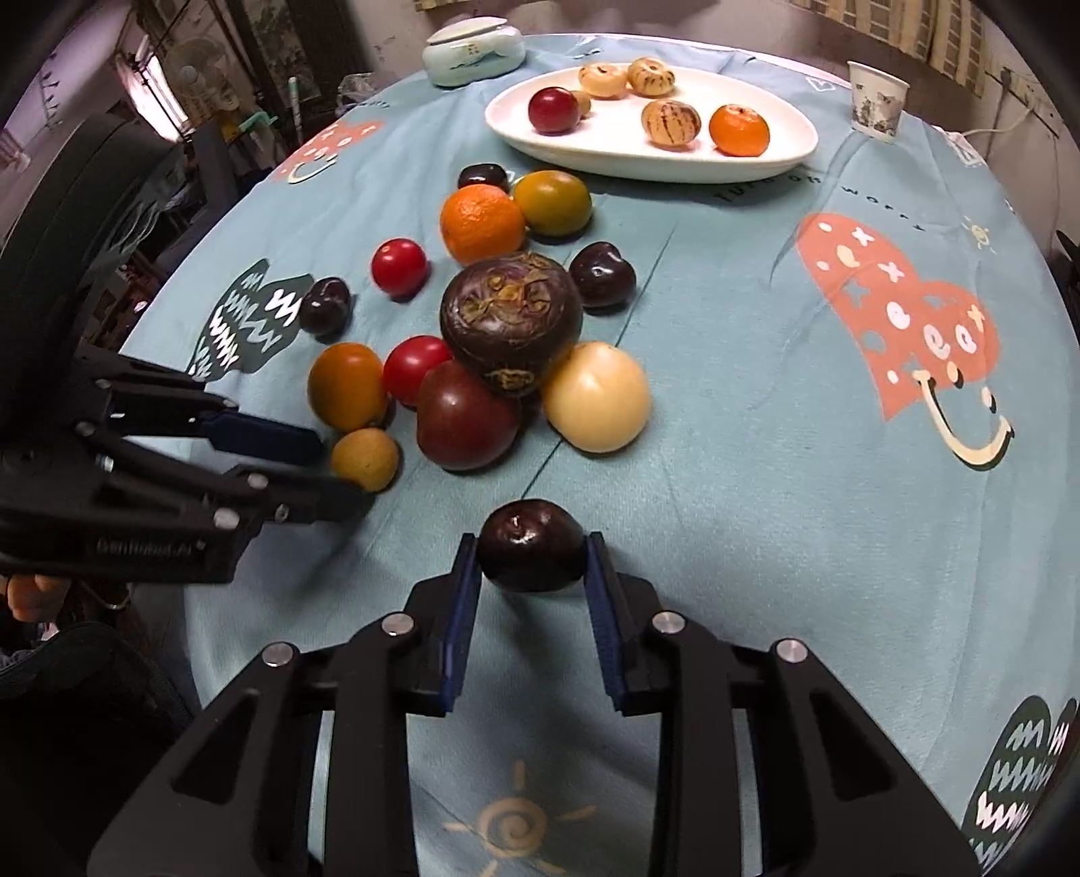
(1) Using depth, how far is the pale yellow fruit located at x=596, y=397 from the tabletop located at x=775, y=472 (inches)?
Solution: roughly 3 inches
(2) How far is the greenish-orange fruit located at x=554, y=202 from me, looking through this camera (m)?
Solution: 0.18 metres or so.
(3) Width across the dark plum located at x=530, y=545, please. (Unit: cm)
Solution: Somewhere near 3 centimetres.
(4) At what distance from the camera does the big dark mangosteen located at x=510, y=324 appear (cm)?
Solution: Close to 12 centimetres.
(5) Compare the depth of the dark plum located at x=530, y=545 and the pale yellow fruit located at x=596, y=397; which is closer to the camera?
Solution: The dark plum is closer to the camera.
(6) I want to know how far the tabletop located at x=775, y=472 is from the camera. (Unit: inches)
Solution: I'd estimate 5 inches.
